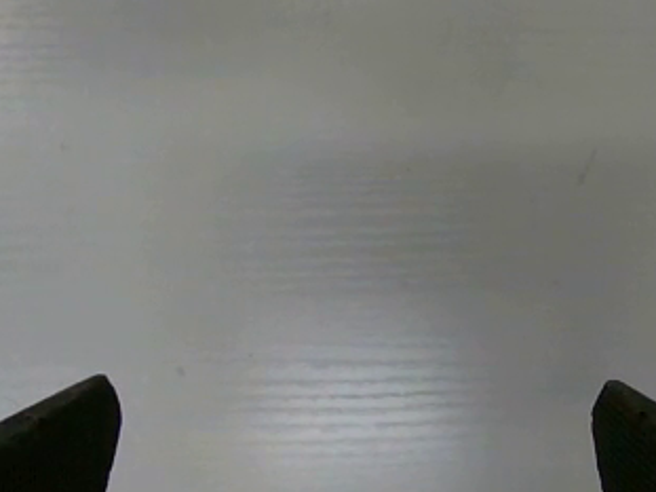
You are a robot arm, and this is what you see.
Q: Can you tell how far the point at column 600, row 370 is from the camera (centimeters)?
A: 30.2 centimeters.
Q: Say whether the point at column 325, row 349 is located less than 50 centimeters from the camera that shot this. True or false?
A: True.
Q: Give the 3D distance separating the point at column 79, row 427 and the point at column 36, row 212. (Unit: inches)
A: 5.4 inches.
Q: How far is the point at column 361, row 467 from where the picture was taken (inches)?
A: 11.6 inches.
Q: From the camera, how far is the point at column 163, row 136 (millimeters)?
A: 256 millimeters.
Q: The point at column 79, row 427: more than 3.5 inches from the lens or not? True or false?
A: True.
